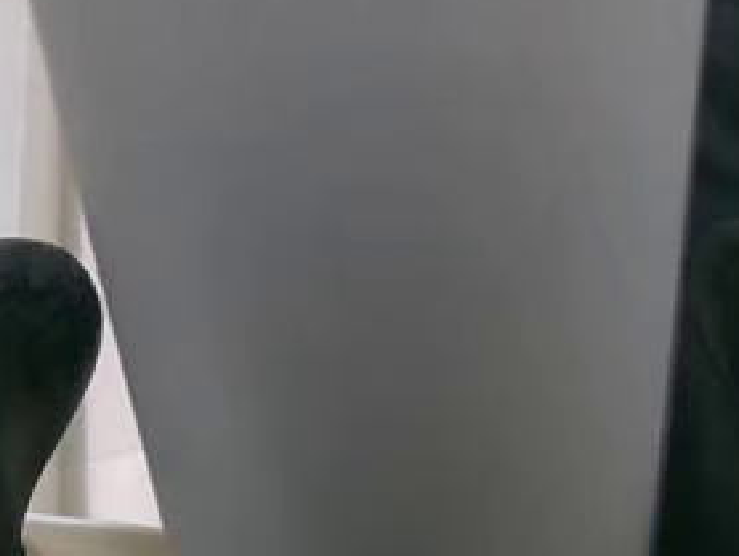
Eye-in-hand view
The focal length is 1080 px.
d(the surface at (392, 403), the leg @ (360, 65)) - 0.022m
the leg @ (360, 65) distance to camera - 0.056m
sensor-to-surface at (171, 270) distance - 0.067m
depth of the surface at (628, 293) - 0.073m
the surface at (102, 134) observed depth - 0.062m
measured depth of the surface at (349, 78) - 0.056m
